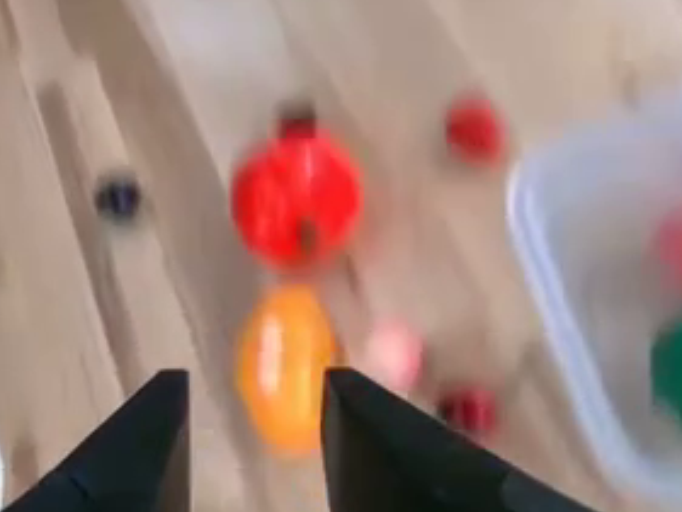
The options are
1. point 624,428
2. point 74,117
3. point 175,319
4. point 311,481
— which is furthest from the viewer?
point 74,117

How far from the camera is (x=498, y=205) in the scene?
1.204 feet

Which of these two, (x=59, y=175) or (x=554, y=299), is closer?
(x=554, y=299)

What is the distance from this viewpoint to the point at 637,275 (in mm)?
342

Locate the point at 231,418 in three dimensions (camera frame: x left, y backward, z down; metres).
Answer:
(0.052, -0.365, 0.076)

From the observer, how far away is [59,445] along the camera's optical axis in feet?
1.253

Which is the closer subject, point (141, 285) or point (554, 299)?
point (554, 299)

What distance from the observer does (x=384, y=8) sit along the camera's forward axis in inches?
16.43

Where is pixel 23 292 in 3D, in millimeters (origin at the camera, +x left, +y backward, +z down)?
(178, -419, 20)

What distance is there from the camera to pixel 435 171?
1.247ft

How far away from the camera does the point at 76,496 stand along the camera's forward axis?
6.5cm

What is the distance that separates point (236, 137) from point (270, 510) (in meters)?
0.190

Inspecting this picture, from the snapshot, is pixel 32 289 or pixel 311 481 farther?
pixel 32 289

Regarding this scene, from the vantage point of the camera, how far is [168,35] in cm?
45.2

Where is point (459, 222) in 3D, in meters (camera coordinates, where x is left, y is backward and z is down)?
(-0.051, -0.369, -0.015)

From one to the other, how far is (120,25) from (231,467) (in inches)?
10.81

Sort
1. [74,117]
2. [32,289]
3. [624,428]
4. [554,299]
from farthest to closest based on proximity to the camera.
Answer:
[74,117]
[32,289]
[624,428]
[554,299]

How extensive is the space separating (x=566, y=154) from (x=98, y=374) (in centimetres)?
24.5

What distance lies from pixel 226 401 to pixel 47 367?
107 mm

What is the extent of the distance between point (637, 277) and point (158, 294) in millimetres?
217

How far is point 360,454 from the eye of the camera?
8.7 centimetres

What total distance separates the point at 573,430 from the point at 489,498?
0.272 m

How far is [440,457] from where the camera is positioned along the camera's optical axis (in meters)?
0.080
